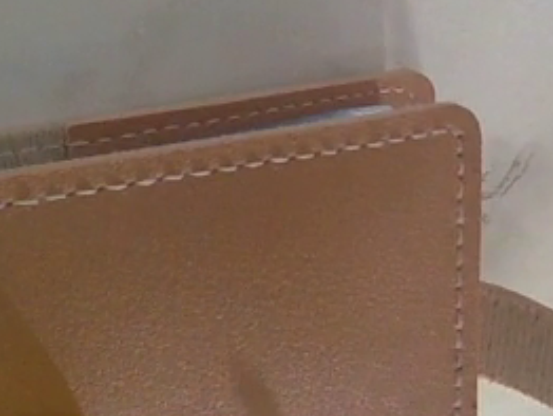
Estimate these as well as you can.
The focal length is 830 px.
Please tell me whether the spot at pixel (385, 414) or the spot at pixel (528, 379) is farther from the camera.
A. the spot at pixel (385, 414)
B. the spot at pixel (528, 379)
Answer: B. the spot at pixel (528, 379)
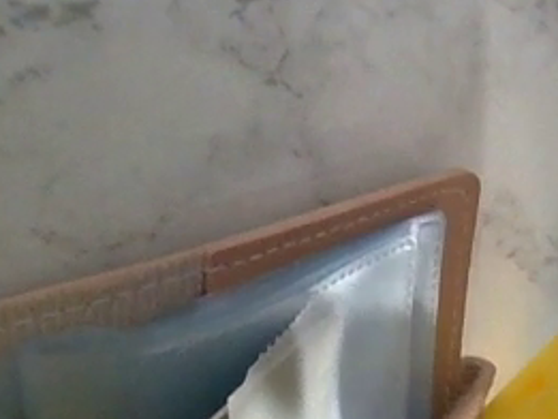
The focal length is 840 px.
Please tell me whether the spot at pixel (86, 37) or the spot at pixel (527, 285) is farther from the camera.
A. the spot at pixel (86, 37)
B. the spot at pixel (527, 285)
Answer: B. the spot at pixel (527, 285)
